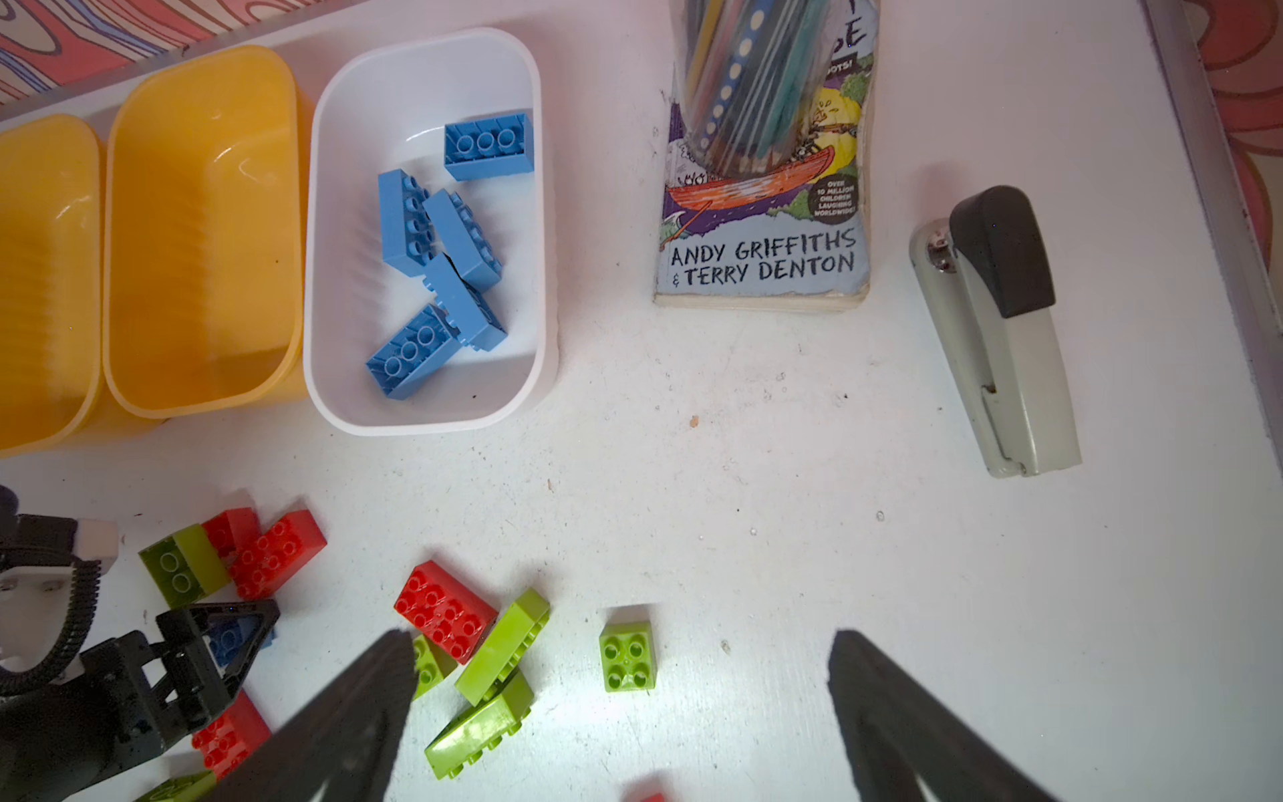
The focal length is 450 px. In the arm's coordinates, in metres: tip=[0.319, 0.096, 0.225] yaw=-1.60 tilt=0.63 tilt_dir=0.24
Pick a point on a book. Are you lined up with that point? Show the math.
Book: at (764, 256)
Spot straight below the gripper: (673, 526)
Gap right in the image ≈ 0.062 m
Gap up in the image ≈ 0.161 m
Image right, in the arm's axes = (cos(yaw), sin(yaw)) = (cos(-1.60), sin(-1.60)) = (-0.029, -1.000)
Image up, in the arm's axes = (-sin(yaw), cos(yaw)) = (1.000, -0.029)
Move = gap right × image right + gap up × image up = 0.062 × (-0.029, -1.000) + 0.161 × (1.000, -0.029) = (0.159, -0.067) m
New position = tip + move = (0.319, 0.096) + (0.159, -0.067) = (0.478, 0.029) m
Distance to move = √(0.159² + (-0.067)²) = 0.173 m
Lined up (within 0.02 m)? 0.173 ≥ 0.02, so no
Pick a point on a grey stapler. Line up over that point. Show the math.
Grey stapler: at (1000, 333)
Spot straight below the gripper: (673, 526)
Gap right in the image ≈ 0.179 m
Gap up in the image ≈ 0.103 m
Image right, in the arm's axes = (cos(yaw), sin(yaw)) = (cos(-1.60), sin(-1.60)) = (-0.029, -1.000)
Image up, in the arm's axes = (-sin(yaw), cos(yaw)) = (1.000, -0.029)
Move = gap right × image right + gap up × image up = 0.179 × (-0.029, -1.000) + 0.103 × (1.000, -0.029) = (0.098, -0.182) m
New position = tip + move = (0.319, 0.096) + (0.098, -0.182) = (0.417, -0.086) m
Distance to move = √(0.098² + (-0.182)²) = 0.207 m
Already lined up (within 0.02 m)? 0.207 ≥ 0.02, so no
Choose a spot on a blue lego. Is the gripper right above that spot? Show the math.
Blue lego: at (232, 635)
Spot straight below the gripper: (673, 526)
Gap right in the image ≈ -0.294 m
Gap up in the image ≈ -0.069 m
Image right, in the arm's axes = (cos(yaw), sin(yaw)) = (cos(-1.60), sin(-1.60)) = (-0.029, -1.000)
Image up, in the arm's axes = (-sin(yaw), cos(yaw)) = (1.000, -0.029)
Move = gap right × image right + gap up × image up = -0.294 × (-0.029, -1.000) + (-0.069) × (1.000, -0.029) = (-0.060, 0.296) m
New position = tip + move = (0.319, 0.096) + (-0.060, 0.296) = (0.259, 0.392) m
Distance to move = √((-0.060)² + 0.296²) = 0.302 m
Lined up (within 0.02 m)? 0.302 ≥ 0.02, so no
